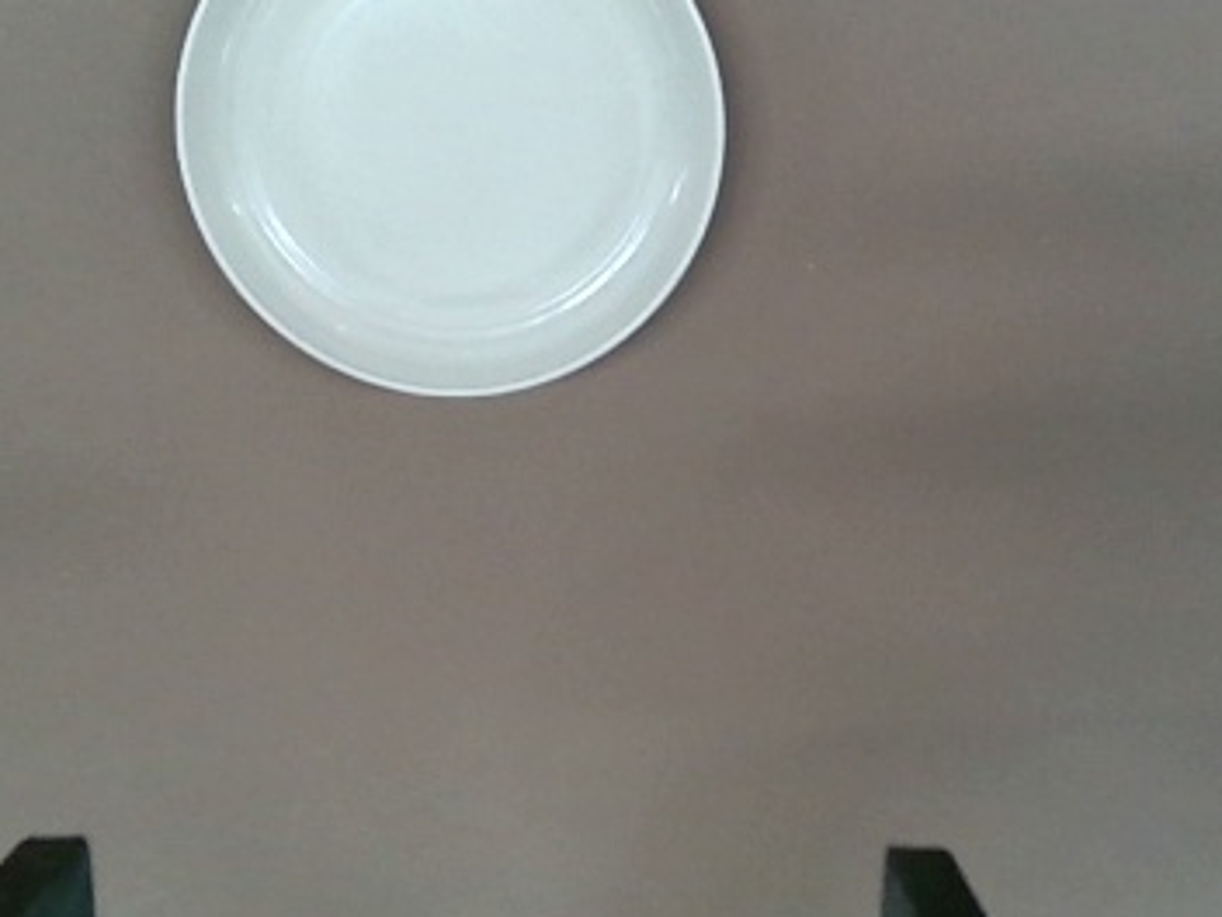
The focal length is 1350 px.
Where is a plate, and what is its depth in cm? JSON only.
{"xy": [453, 105], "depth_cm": 50.3}
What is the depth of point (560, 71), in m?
0.498
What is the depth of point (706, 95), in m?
0.487
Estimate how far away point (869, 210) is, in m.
0.523
